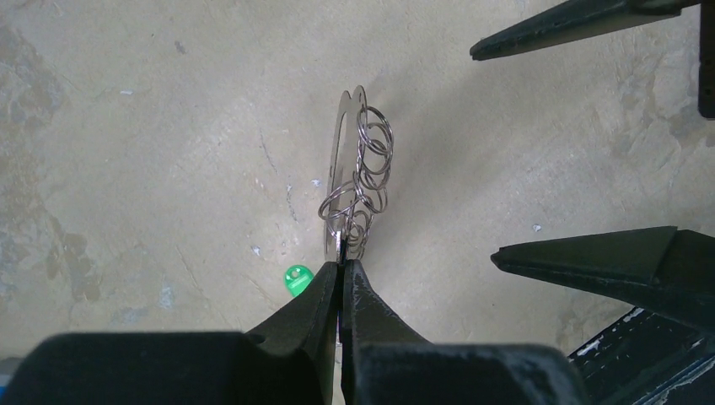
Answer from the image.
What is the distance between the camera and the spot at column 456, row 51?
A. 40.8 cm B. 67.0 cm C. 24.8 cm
C
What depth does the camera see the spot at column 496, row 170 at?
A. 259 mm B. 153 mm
A
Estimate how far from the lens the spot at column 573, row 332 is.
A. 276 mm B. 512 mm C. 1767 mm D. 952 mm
A
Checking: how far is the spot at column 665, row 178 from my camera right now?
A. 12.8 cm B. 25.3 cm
B
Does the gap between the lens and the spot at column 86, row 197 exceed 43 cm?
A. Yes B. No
B
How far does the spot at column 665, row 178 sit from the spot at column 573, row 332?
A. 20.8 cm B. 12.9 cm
B
